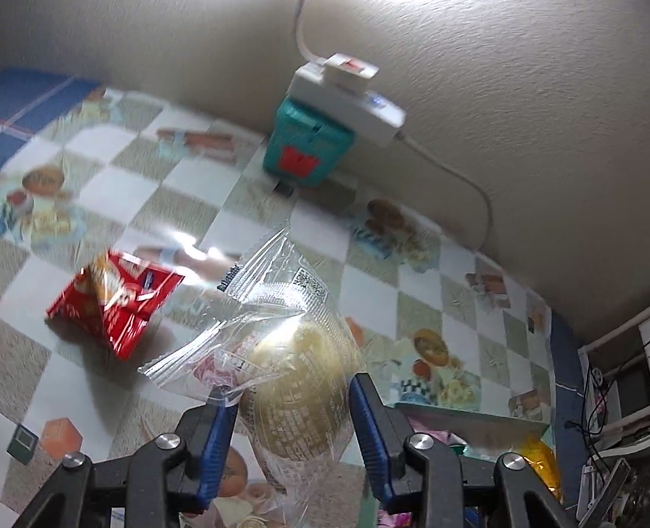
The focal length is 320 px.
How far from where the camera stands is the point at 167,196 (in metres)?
0.275

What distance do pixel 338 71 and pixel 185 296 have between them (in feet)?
0.803

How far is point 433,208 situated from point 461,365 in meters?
0.221

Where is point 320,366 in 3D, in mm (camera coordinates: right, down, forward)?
(-1, 35, 108)

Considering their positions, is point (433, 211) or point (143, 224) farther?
point (433, 211)

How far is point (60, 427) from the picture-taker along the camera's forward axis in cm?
13.5

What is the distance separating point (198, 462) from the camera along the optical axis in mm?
64

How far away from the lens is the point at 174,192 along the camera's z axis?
0.921ft

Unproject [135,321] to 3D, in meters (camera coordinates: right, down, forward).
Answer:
(-0.113, 0.032, 0.168)

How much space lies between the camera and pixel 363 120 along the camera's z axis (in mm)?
295

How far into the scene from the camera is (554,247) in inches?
17.42

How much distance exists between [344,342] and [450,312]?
28.7cm

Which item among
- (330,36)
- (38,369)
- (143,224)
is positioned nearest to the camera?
(38,369)

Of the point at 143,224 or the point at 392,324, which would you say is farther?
the point at 392,324

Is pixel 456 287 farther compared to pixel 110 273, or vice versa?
pixel 456 287

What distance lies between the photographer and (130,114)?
12.29 inches

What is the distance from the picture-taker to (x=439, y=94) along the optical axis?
31.9cm

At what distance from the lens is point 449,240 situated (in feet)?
1.435

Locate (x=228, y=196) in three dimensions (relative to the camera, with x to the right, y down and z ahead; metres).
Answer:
(-0.094, -0.069, 0.308)

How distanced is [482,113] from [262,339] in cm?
37.0

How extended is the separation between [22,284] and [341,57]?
1.156 ft

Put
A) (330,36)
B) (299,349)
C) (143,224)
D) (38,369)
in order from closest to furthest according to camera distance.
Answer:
(299,349)
(38,369)
(143,224)
(330,36)

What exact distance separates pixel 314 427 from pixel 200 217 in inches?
9.02
